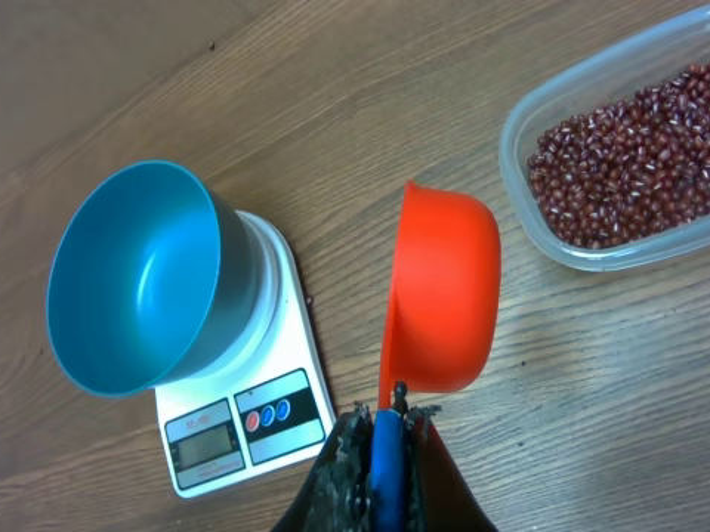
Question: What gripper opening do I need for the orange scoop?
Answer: 1.1 inches

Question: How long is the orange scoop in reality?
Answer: 2.1 inches

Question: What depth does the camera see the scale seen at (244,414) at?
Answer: 14.5 inches

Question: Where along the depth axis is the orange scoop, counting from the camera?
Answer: 4.6 inches

